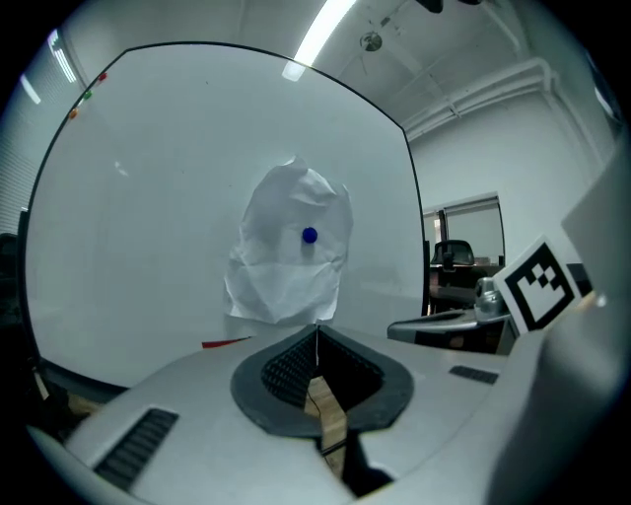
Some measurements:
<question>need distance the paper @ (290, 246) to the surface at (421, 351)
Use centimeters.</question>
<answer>22.8 cm</answer>
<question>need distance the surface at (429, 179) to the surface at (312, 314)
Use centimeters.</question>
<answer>258.5 cm</answer>
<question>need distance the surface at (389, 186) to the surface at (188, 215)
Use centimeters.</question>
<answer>51.5 cm</answer>
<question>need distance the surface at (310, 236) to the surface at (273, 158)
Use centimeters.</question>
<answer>16.5 cm</answer>
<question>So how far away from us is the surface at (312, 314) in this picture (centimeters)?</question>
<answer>26.5 cm</answer>
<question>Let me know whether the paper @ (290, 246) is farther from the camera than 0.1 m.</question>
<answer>yes</answer>
